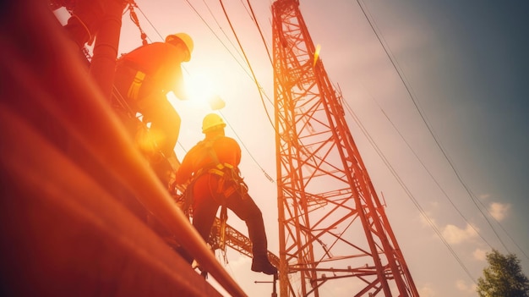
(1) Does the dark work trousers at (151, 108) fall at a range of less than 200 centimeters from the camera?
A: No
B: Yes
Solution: A
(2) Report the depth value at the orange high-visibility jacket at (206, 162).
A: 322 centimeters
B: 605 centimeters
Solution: A
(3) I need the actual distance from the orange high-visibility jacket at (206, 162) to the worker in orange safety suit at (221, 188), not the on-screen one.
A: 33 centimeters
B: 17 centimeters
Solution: A
